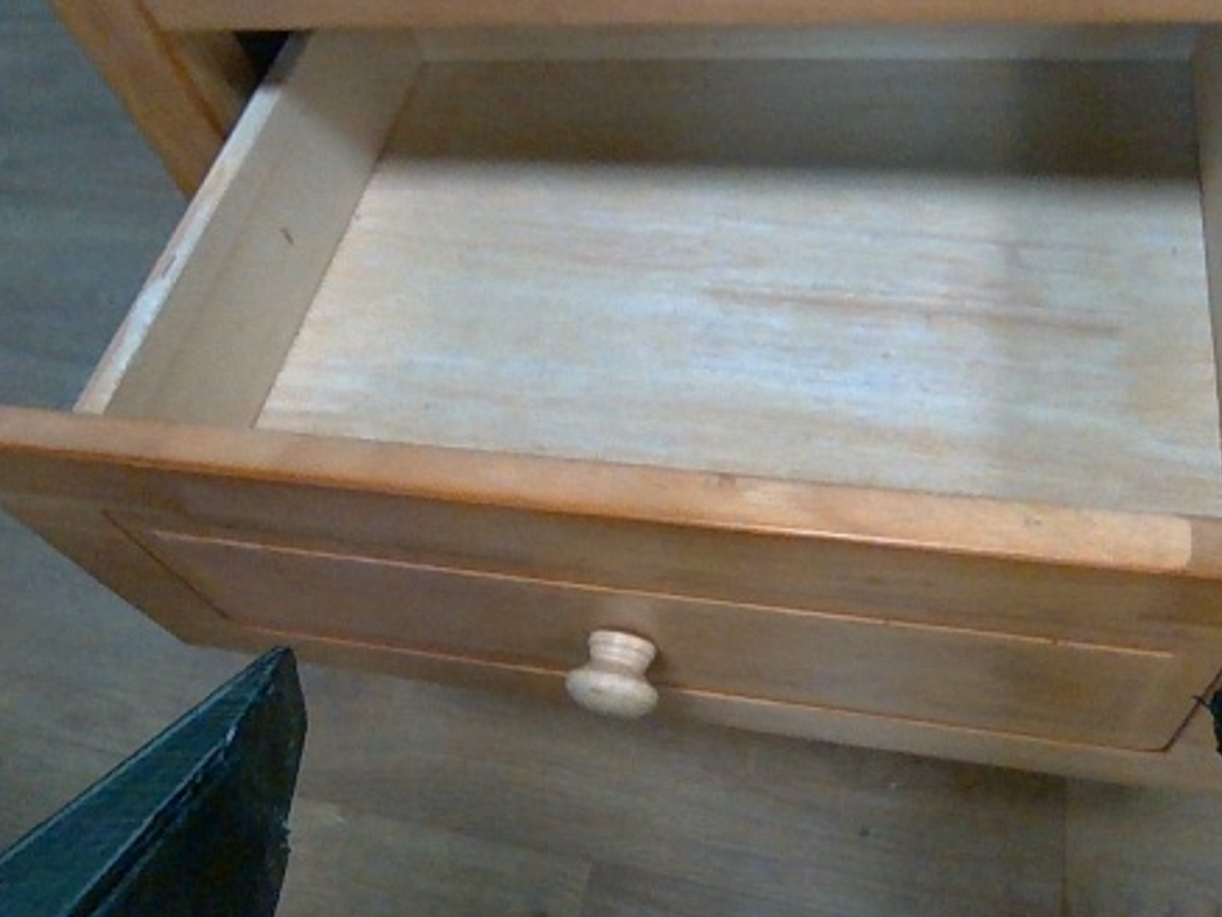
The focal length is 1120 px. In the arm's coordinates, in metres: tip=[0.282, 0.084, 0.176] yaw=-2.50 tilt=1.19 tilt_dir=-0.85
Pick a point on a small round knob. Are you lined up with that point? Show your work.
Small round knob: pixel (611, 686)
Where the gripper would land if it went straight down: below the picture
Error right in the picture ~ -0.049 m
Error up in the picture ~ 0.079 m
Picture right, in the arm's axes = (cos(yaw), sin(yaw)) = (cos(-2.50), sin(-2.50)) = (-0.801, -0.598)
Picture up, in the arm's axes = (-sin(yaw), cos(yaw)) = (0.598, -0.801)
Move = error right * picture right + error up * picture up = -0.049 * (-0.801, -0.598) + 0.079 * (0.598, -0.801) = (0.086, -0.034) m
New position = tip + move = (0.282, 0.084) + (0.086, -0.034) = (0.368, 0.050) m
Length of the move = sqrt(0.086**2 + (-0.034)**2) = 0.092 m
Lined up (within 0.02 m)? 0.092 >= 0.02, so no
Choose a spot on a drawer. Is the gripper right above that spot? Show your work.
Drawer: pixel (885, 373)
Where the gripper would land if it went straight down: below the picture
Error right in the picture ~ 0.035 m
Error up in the picture ~ 0.206 m
Picture right, in the arm's axes = (cos(yaw), sin(yaw)) = (cos(-2.50), sin(-2.50)) = (-0.801, -0.598)
Picture up, in the arm's axes = (-sin(yaw), cos(yaw)) = (0.598, -0.801)
Move = error right * picture right + error up * picture up = 0.035 * (-0.801, -0.598) + 0.206 * (0.598, -0.801) = (0.095, -0.186) m
New position = tip + move = (0.282, 0.084) + (0.095, -0.186) = (0.377, -0.102) m
Length of the move = sqrt(0.095**2 + (-0.186)**2) = 0.209 m
Lined up (within 0.02 m)? 0.209 >= 0.02, so no
